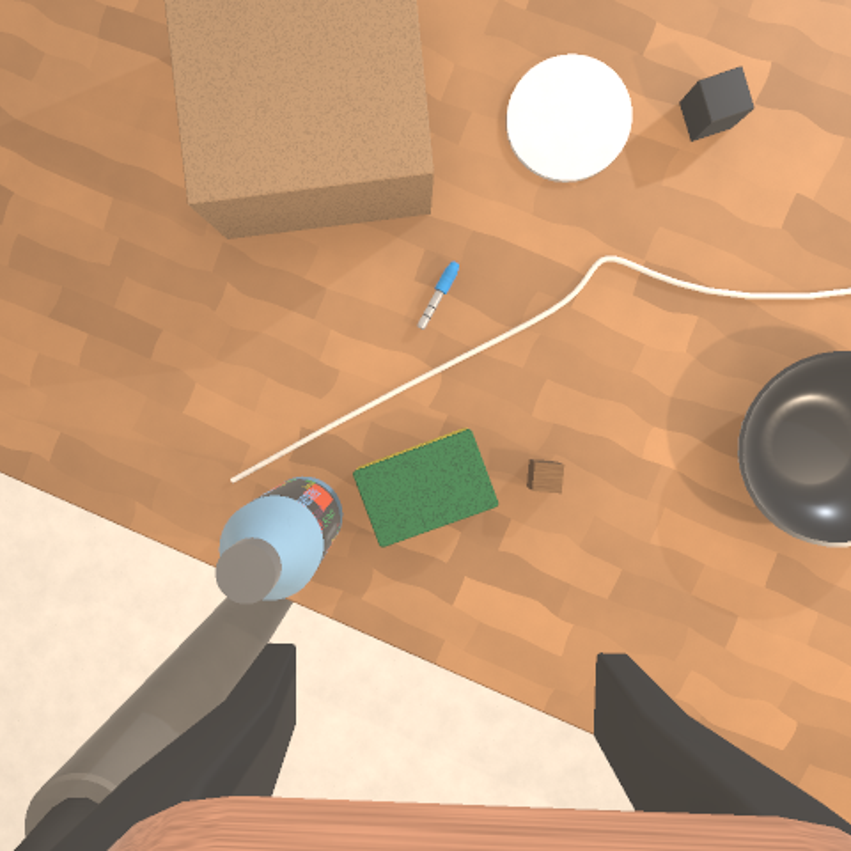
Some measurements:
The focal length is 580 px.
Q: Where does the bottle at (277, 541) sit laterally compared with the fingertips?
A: left 76 mm
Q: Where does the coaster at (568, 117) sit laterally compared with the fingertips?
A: right 106 mm
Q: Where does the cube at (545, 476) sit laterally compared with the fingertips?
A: right 89 mm
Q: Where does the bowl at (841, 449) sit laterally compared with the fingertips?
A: right 298 mm
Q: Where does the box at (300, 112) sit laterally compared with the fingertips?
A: left 72 mm
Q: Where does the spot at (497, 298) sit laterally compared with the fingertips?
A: right 58 mm
